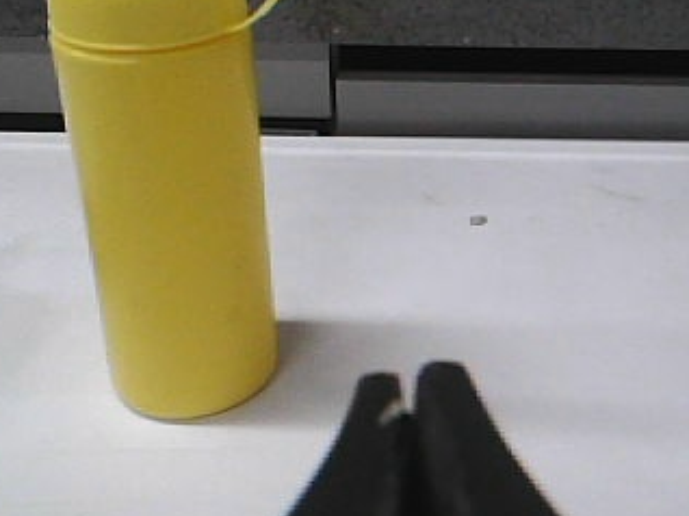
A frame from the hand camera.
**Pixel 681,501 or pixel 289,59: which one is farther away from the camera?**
pixel 289,59

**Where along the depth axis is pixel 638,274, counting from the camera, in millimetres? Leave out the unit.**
467

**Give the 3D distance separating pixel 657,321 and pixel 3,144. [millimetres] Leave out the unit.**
377

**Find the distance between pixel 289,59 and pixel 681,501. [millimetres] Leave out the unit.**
335

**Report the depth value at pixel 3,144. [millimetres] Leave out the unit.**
613

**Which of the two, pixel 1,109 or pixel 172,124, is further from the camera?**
pixel 1,109

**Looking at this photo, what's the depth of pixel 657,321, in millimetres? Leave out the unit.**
437

